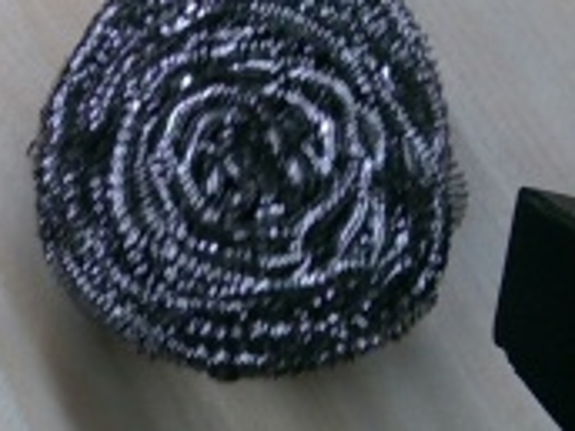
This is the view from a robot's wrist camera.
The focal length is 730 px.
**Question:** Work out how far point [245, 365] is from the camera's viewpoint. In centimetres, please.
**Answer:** 9.6 centimetres or so.

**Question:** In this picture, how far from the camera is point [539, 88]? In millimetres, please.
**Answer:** The depth is 138 millimetres.

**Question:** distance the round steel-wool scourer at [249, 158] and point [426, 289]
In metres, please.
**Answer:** Around 0.029 metres.

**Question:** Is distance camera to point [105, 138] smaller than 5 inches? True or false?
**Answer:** True.

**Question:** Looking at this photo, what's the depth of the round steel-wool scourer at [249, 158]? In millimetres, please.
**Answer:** The round steel-wool scourer at [249, 158] sits about 92 millimetres away.

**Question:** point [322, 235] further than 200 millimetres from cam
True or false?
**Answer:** False.

